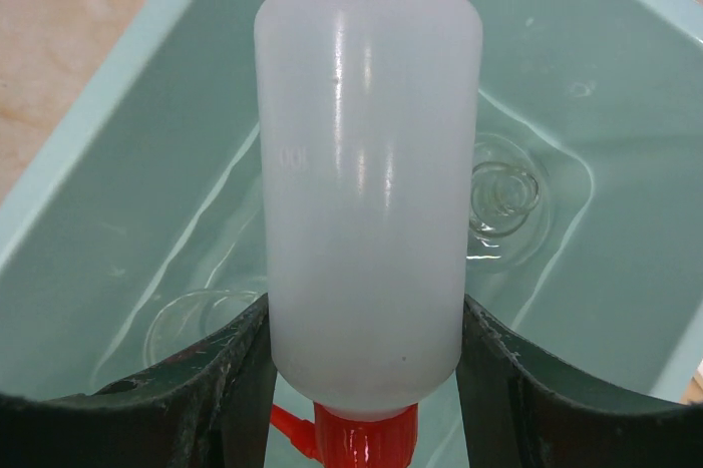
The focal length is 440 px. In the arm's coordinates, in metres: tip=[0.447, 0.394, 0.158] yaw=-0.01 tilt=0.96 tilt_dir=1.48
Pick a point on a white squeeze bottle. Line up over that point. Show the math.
White squeeze bottle: at (368, 62)
Going straight down, the gripper lands at: (370, 303)
Error right in the image ~ -0.007 m
Error up in the image ~ 0.055 m
Image right, in the arm's axes = (cos(yaw), sin(yaw)) = (cos(-0.01), sin(-0.01)) = (1.000, -0.010)
Image up, in the arm's axes = (-sin(yaw), cos(yaw)) = (0.010, 1.000)
Move = error right * image right + error up * image up = -0.007 * (1.000, -0.010) + 0.055 * (0.010, 1.000) = (-0.006, 0.055) m
New position = tip + move = (0.447, 0.394) + (-0.006, 0.055) = (0.441, 0.449) m
Length of the move = sqrt((-0.006)**2 + 0.055**2) = 0.055 m
Lined up to begin with (within 0.02 m)? 0.055 >= 0.02, so no
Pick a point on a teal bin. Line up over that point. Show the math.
Teal bin: at (652, 112)
Going straight down, the gripper lands at: (370, 303)
Error right in the image ~ 0.127 m
Error up in the image ~ 0.082 m
Image right, in the arm's axes = (cos(yaw), sin(yaw)) = (cos(-0.01), sin(-0.01)) = (1.000, -0.010)
Image up, in the arm's axes = (-sin(yaw), cos(yaw)) = (0.010, 1.000)
Move = error right * image right + error up * image up = 0.127 * (1.000, -0.010) + 0.082 * (0.010, 1.000) = (0.128, 0.081) m
New position = tip + move = (0.447, 0.394) + (0.128, 0.081) = (0.575, 0.475) m
Length of the move = sqrt(0.128**2 + 0.081**2) = 0.151 m
Lined up to begin with (within 0.02 m)? 0.151 >= 0.02, so no
